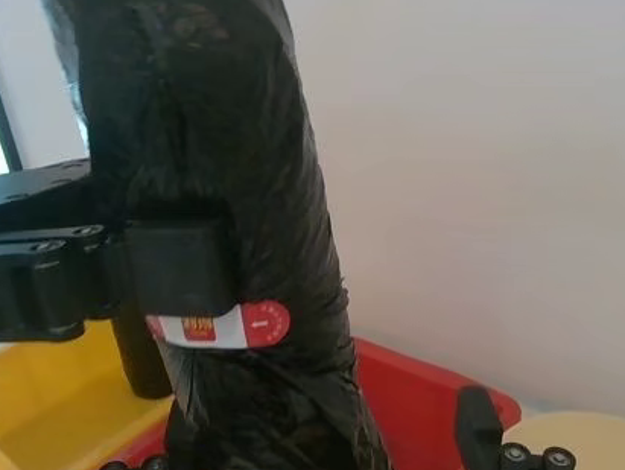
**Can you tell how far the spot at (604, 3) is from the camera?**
294 mm.

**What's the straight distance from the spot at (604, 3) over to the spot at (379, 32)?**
132 mm.

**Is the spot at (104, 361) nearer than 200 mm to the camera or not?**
No.

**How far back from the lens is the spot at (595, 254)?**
344 mm.

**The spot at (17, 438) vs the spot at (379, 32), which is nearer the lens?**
The spot at (379, 32).

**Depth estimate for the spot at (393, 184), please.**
425 mm.

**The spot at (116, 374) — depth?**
510 mm.

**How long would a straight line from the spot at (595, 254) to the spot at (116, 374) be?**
387 mm.

